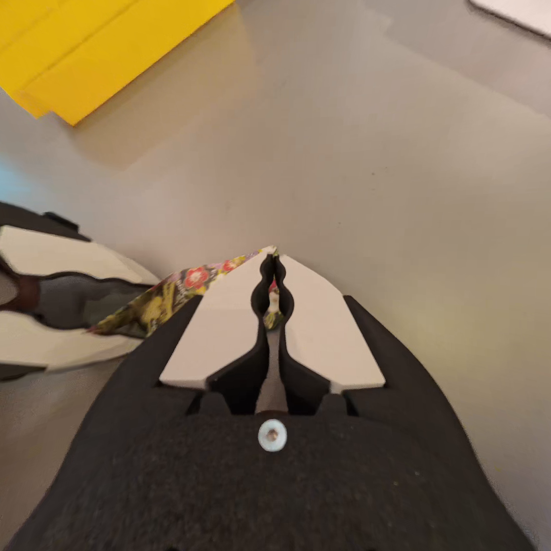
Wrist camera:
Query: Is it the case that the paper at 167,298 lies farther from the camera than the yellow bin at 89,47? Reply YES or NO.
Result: NO
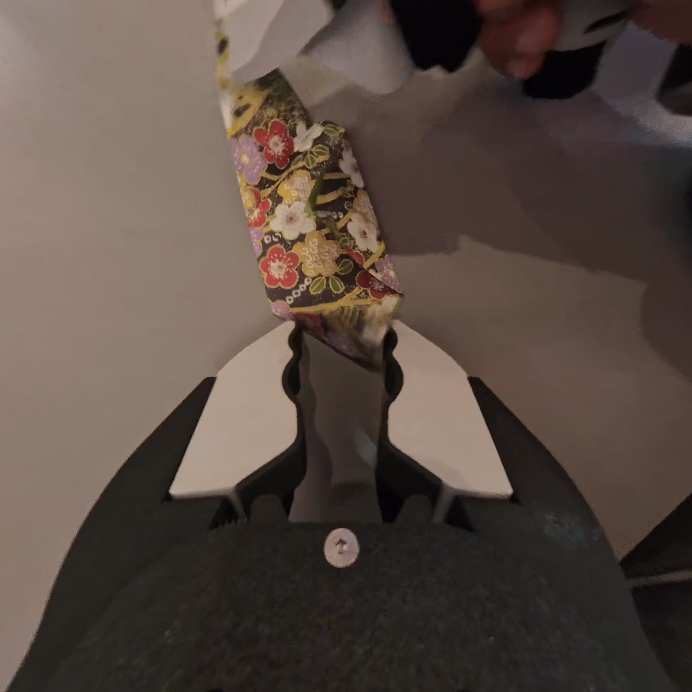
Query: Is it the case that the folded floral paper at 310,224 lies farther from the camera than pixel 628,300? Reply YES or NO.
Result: NO
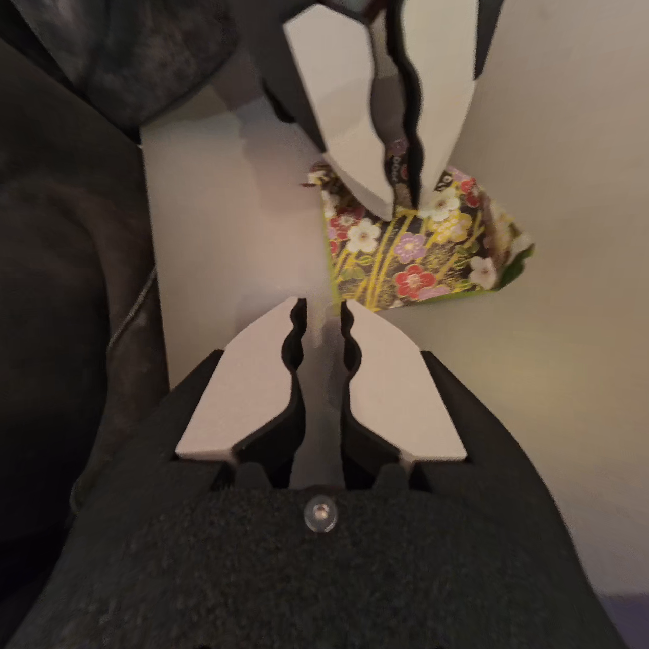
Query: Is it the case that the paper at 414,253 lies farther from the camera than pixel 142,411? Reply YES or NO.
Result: NO
